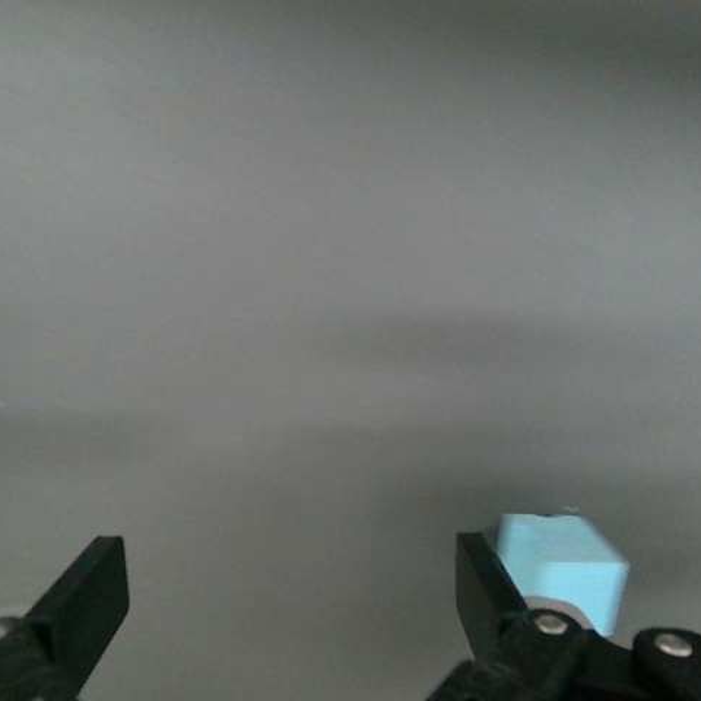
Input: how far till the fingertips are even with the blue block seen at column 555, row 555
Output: 20.2 centimeters
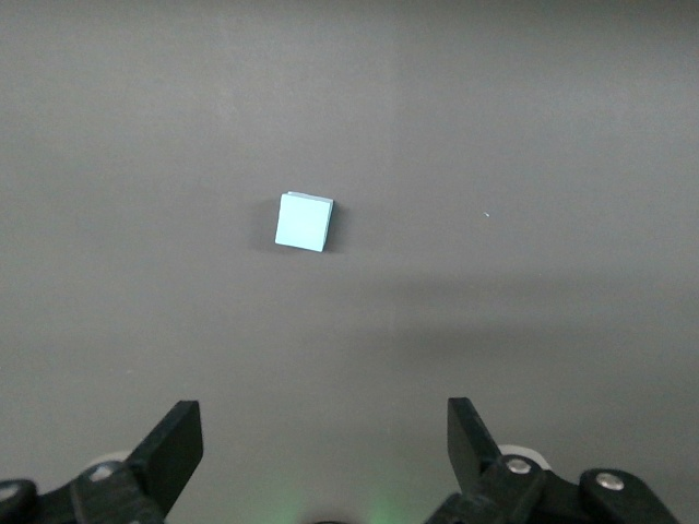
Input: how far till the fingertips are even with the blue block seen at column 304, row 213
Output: 34.3 centimeters
